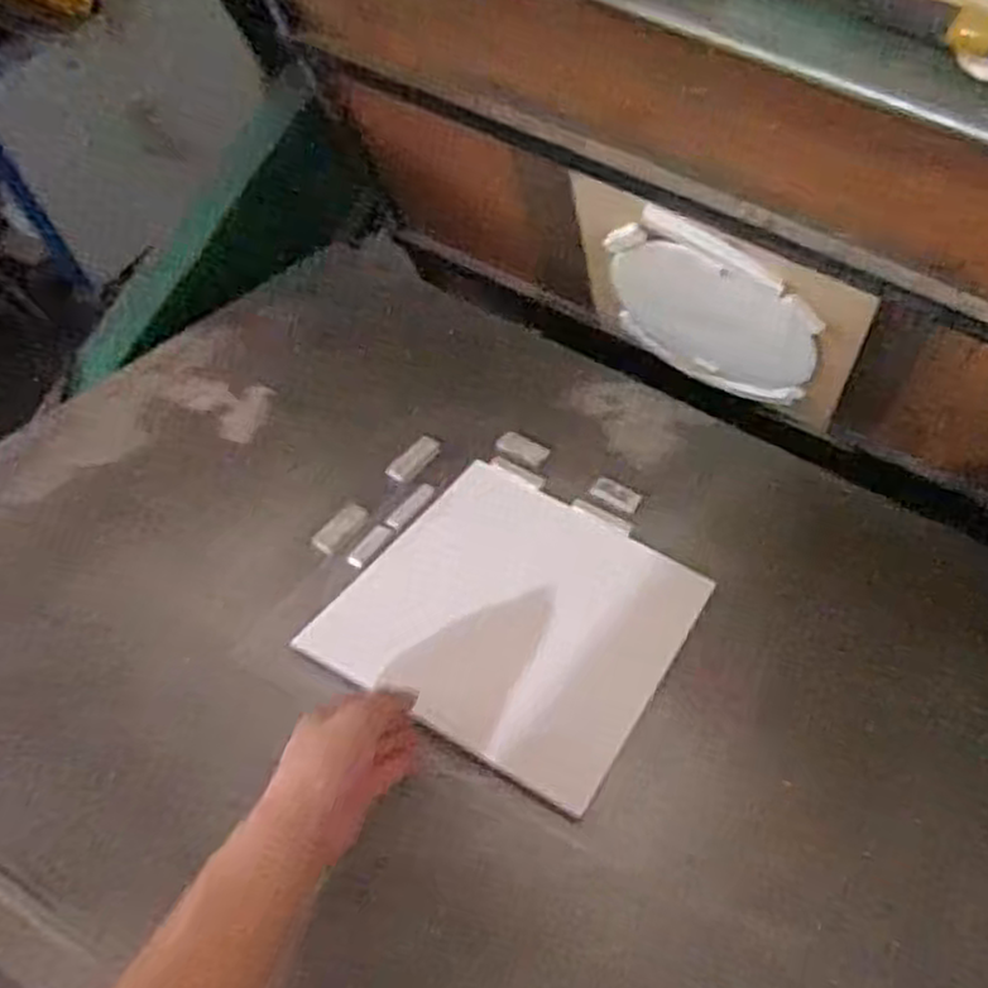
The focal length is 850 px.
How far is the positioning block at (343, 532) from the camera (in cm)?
75.6
